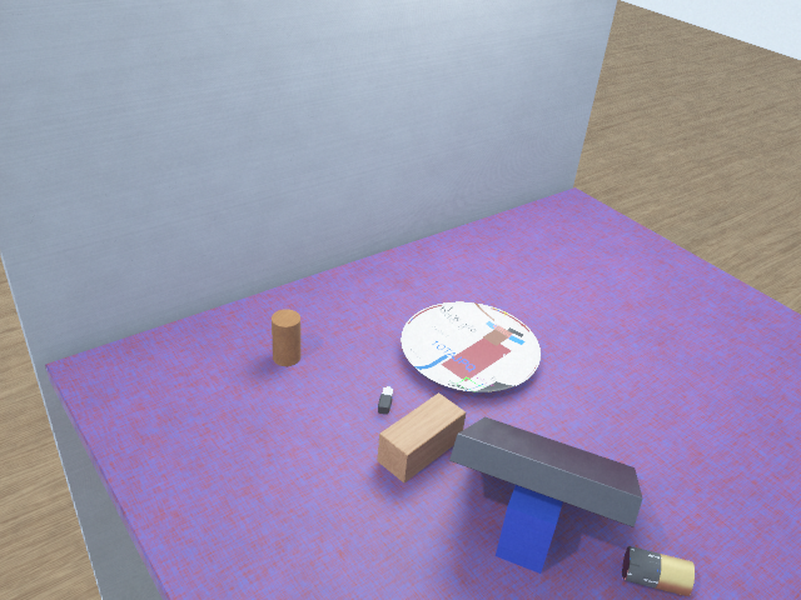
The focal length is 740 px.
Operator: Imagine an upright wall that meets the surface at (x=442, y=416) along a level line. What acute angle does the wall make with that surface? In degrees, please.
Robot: 90°.
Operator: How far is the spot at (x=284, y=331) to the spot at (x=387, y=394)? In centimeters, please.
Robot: 15 centimeters.
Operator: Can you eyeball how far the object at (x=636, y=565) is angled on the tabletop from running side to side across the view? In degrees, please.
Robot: 14°.
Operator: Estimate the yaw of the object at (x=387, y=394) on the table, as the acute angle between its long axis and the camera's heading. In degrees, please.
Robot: 6°.
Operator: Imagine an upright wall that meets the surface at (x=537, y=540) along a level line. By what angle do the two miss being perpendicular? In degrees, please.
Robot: 90°.
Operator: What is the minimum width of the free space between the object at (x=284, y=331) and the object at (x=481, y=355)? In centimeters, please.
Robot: 13 centimeters.
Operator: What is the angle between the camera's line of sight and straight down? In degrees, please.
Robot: 54°.
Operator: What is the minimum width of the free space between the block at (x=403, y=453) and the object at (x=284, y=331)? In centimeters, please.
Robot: 19 centimeters.
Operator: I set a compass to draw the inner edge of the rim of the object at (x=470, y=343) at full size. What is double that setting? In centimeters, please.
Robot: 18 centimeters.
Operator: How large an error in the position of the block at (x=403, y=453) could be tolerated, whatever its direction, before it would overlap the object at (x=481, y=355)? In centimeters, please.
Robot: 4 centimeters.
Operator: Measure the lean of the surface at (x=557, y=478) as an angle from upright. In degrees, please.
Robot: 37°.
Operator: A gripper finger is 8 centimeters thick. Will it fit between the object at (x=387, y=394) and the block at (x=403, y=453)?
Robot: No.
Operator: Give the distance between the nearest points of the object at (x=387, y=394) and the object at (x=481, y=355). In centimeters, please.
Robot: 4 centimeters.
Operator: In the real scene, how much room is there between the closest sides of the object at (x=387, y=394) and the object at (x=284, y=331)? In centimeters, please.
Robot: 12 centimeters.
